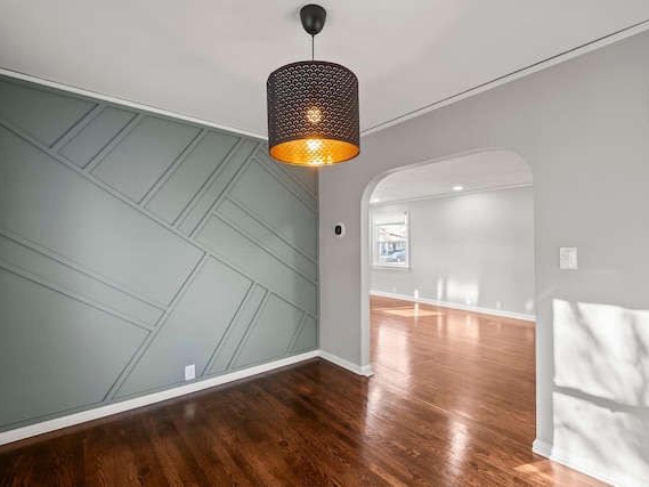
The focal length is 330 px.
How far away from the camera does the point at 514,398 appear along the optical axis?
2.85 m

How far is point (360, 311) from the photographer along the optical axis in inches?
135

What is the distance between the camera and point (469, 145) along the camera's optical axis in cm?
251

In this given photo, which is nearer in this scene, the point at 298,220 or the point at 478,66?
the point at 478,66

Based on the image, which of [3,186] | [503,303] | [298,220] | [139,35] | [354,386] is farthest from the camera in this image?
[503,303]

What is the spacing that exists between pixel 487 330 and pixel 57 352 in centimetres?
532

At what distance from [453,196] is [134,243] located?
6177 millimetres

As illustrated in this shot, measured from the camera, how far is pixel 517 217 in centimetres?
594

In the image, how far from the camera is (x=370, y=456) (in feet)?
6.87

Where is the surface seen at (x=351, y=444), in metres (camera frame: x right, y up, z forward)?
(0.19, -1.37, 2.22)

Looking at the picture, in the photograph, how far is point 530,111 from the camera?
7.13 feet

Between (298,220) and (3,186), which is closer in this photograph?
(3,186)

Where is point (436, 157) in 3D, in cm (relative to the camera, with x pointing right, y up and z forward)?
(96, 73, 278)

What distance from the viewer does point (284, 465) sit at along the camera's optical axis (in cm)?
203

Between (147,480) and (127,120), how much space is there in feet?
8.51

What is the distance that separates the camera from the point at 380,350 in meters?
4.21

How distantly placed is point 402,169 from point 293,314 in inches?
78.0

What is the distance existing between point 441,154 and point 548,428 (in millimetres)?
2099

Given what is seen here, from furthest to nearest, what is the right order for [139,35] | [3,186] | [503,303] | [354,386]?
[503,303] > [354,386] > [3,186] > [139,35]

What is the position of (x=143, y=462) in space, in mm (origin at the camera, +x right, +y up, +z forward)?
(-1136, -1376, 2080)

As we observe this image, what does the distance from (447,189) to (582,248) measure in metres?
4.88

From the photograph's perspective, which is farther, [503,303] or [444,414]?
[503,303]

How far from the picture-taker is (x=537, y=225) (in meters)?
2.15
